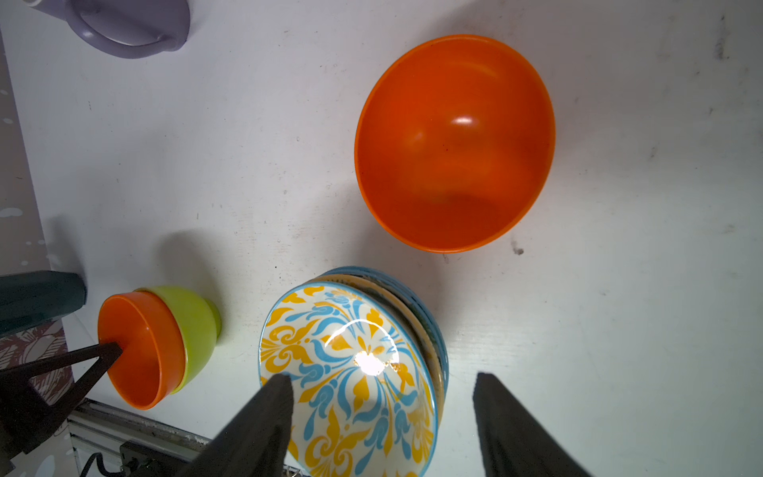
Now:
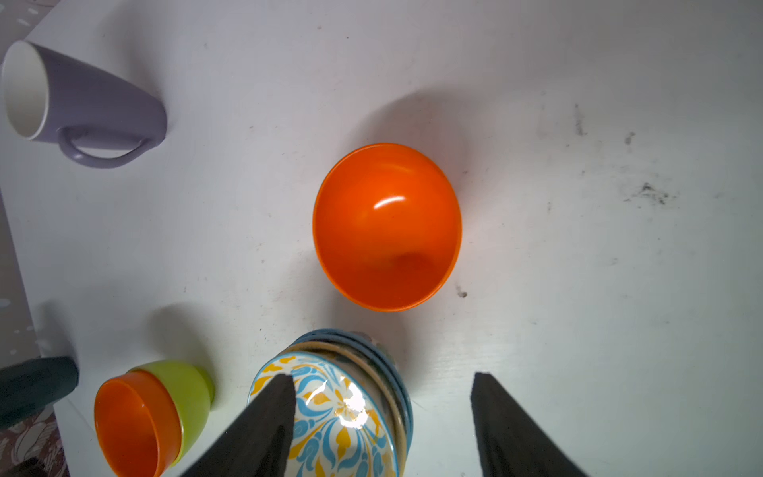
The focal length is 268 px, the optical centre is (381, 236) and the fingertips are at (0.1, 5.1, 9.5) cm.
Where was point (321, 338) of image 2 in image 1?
[350, 273]
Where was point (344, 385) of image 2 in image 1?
[369, 332]
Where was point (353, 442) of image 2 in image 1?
[373, 396]
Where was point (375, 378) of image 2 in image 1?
[413, 324]
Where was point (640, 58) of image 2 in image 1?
out of view
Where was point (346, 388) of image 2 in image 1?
[371, 336]
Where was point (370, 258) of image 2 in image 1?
[422, 188]
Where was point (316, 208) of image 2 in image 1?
[365, 117]
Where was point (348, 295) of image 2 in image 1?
[387, 227]
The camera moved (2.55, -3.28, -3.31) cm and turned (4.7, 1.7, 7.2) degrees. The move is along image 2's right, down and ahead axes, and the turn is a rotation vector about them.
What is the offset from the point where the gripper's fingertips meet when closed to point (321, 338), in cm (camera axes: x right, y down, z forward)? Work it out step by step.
Same point in image 1: (350, 273)
Lens distortion: small, but non-square pixels can throw off triangulation
Estimated depth: about 20.1 cm
Right of the camera: about -4.5 cm
Down from the camera: about 7.2 cm
From the fingertips = (right, down, depth) - fingertips = (-4.5, 7.2, 20.1) - (0.1, 5.1, 9.5) = (-4.6, 2.1, 10.6) cm
Between the fingers? no
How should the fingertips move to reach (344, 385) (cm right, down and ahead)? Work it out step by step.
Same point in image 1: (369, 332)
Lens distortion: small
Without the rotation = (369, 332) rotated by (-4.7, -1.7, -7.2) degrees = (374, 359)
Disparity in x = 374 - 344 = 30 px
Pixels from centre = 374 - 381 = -7 px
Depth = (focal length * move right - pixels from centre * move ahead) / disparity = (268 * 2.55 - (-7) * (-3.31)) / 30 = (683.4 - 23.17) / 30 = 660.23 / 30 = 22.0 cm
Right of the camera: about -3.0 cm
Down from the camera: about 11.5 cm
From the fingertips = (right, down, depth) - fingertips = (-3.0, 11.5, 22.0) - (0.1, 5.1, 9.5) = (-3.1, 6.4, 12.5) cm
Between the fingers? no
